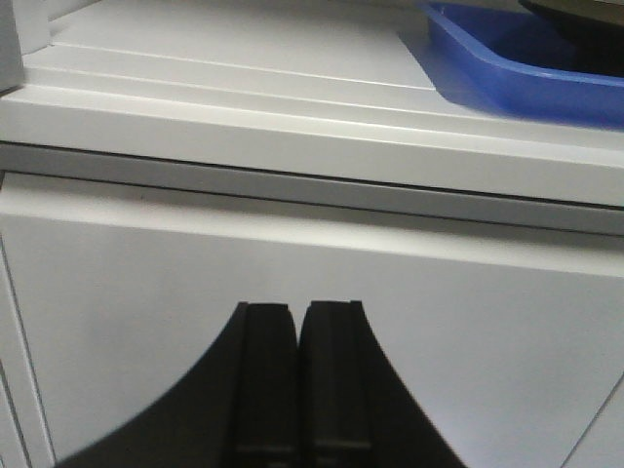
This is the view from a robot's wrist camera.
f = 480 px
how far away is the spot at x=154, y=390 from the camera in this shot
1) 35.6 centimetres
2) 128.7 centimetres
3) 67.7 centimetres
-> 1
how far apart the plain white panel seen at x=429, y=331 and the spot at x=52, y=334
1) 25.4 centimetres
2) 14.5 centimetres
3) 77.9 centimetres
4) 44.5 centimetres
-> 1
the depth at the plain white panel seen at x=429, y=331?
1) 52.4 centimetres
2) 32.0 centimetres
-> 2
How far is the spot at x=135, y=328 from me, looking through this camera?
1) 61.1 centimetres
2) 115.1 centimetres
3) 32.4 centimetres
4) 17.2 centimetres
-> 3
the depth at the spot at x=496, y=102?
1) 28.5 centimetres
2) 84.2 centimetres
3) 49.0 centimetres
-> 1
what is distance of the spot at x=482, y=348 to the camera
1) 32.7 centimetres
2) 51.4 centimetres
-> 1
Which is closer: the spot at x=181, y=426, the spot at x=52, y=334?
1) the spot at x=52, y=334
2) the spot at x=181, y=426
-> 2
